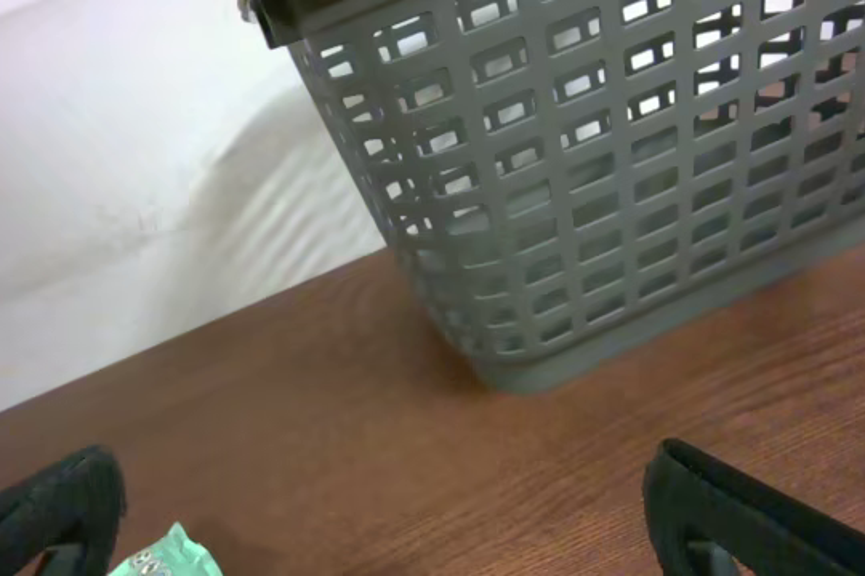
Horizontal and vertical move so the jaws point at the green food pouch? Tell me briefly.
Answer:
Translate 12.5 centimeters to the left and 20.6 centimeters down.
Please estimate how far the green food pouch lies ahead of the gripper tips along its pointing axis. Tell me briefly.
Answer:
Approx. 13.7 centimeters.
